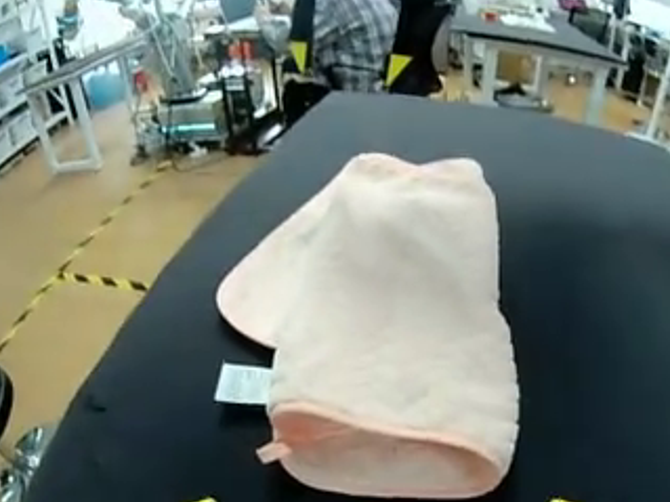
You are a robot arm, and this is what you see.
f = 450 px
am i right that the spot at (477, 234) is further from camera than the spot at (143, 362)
yep
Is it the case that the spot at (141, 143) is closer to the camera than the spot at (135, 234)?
nope
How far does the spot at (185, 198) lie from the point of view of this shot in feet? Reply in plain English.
7 ft or so.
